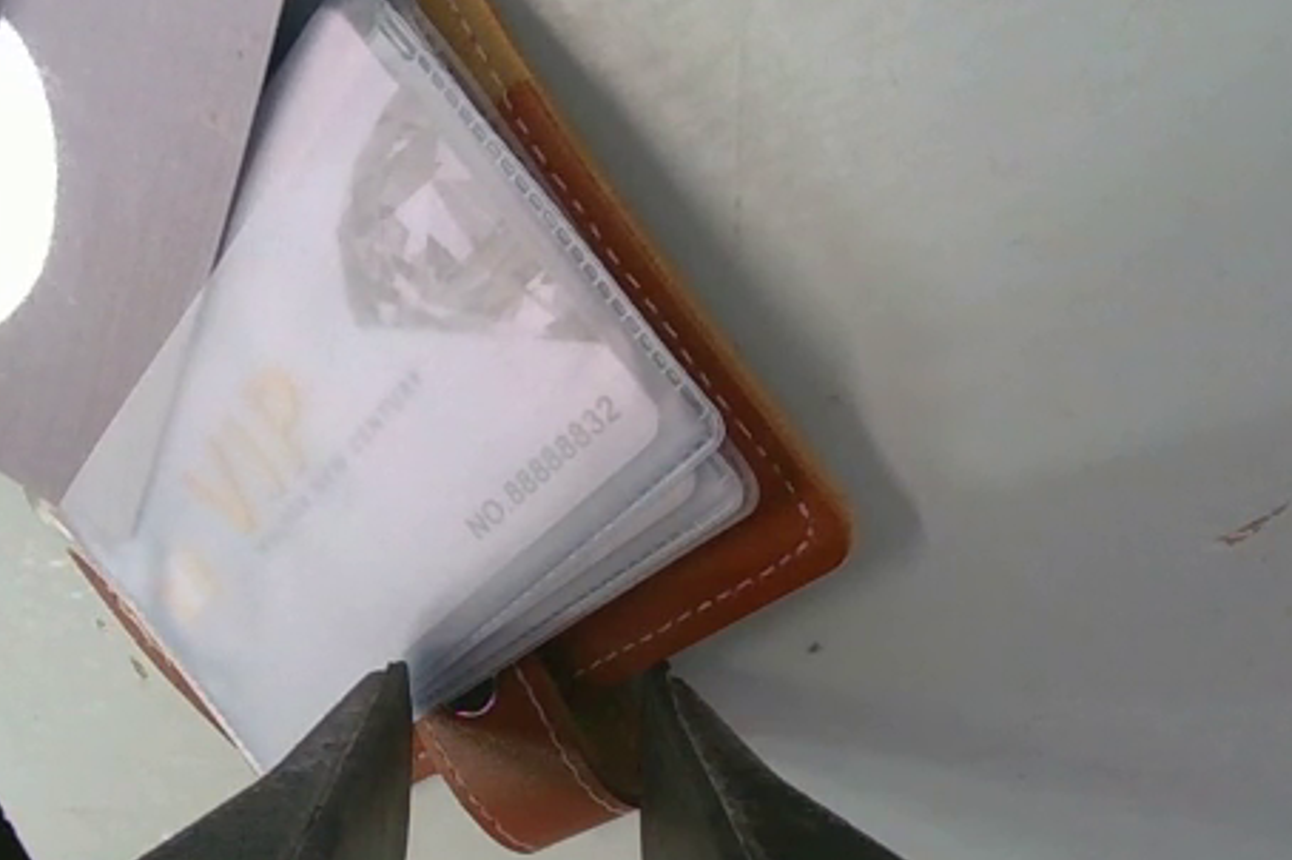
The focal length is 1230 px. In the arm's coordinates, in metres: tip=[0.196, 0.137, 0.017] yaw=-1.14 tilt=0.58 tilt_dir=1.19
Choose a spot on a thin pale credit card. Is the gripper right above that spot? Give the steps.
Thin pale credit card: at (86, 186)
Where the gripper would land: (521, 695)
Offset right in the picture ≈ -0.051 m
Offset up in the picture ≈ 0.057 m
Picture right, in the arm's axes = (cos(yaw), sin(yaw)) = (cos(-1.14), sin(-1.14)) = (0.418, -0.909)
Picture up, in the arm's axes = (-sin(yaw), cos(yaw)) = (0.909, 0.418)
Move = offset right × picture right + offset up × picture up = -0.051 × (0.418, -0.909) + 0.057 × (0.909, 0.418) = (0.030, 0.070) m
Target = tip + move = (0.196, 0.137) + (0.030, 0.070) = (0.226, 0.207) m
Length of the move = √(0.030² + 0.070²) = 0.076 m
Lined up (within 0.02 m)? 0.076 ≥ 0.02, so no
